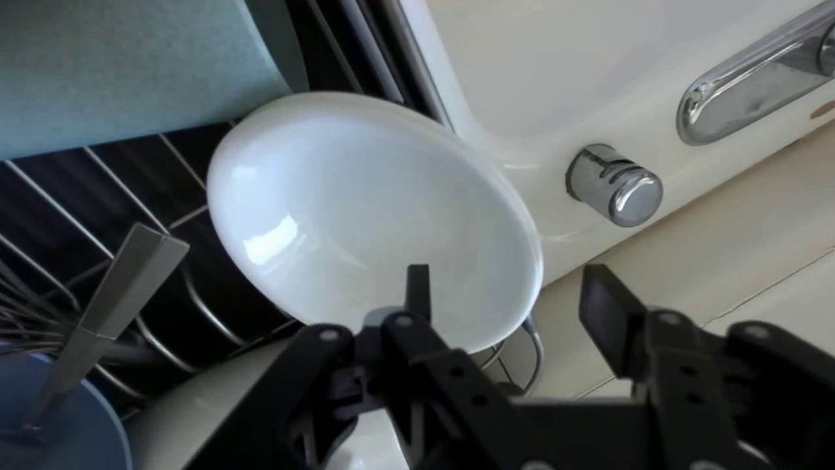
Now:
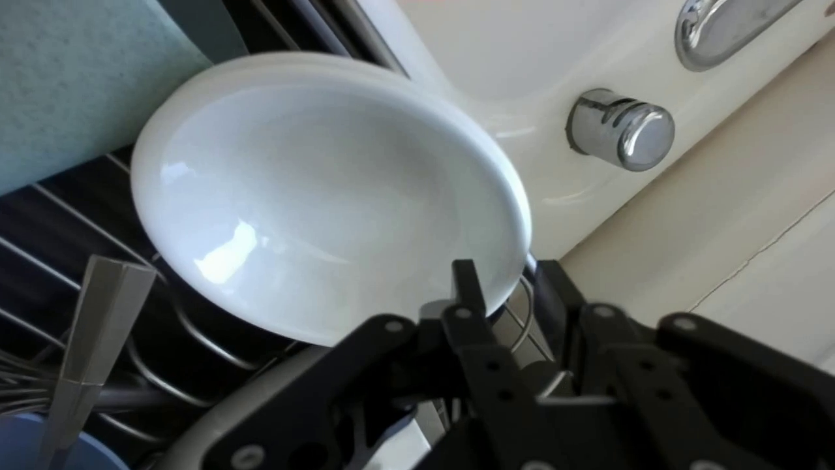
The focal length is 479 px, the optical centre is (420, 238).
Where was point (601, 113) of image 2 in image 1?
[601, 168]
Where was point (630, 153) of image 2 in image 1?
[620, 209]
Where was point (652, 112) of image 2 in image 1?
[646, 177]
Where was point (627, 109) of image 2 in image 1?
[625, 170]
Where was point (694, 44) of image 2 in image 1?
[693, 121]
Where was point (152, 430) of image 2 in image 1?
[137, 386]
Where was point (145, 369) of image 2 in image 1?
[145, 328]
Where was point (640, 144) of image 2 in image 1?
[630, 203]
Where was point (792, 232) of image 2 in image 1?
[747, 306]
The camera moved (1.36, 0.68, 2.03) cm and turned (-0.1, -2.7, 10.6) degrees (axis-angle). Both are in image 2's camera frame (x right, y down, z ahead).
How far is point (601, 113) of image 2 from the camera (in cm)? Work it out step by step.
Same point in image 1: (601, 168)
Lens distortion: small
Without the rotation = (601, 168) rotated by (0.1, 2.7, -10.6) degrees = (611, 131)
Parallax in y = 131 − 113 = 18 px
Pixels from centre = 131 − 238 = -107 px
Depth = (focal length × move down − pixels from centre × move ahead) ÷ parallax = (479 × 0.68 − (-107) × 2.03) ÷ 18 = (325.72 − (-217.21)) ÷ 18 = 542.93 ÷ 18 = 30.2 cm
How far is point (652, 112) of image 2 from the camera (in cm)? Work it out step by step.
Same point in image 1: (646, 177)
Lens distortion: small
Without the rotation = (646, 177) rotated by (0.1, 2.7, -10.6) degrees = (659, 131)
Parallax in y = 131 − 112 = 19 px
Pixels from centre = 131 − 238 = -107 px
Depth = (focal length × move down − pixels from centre × move ahead) ÷ parallax = (479 × 0.68 − (-107) × 2.03) ÷ 19 = (325.72 − (-217.21)) ÷ 19 = 542.93 ÷ 19 = 28.6 cm
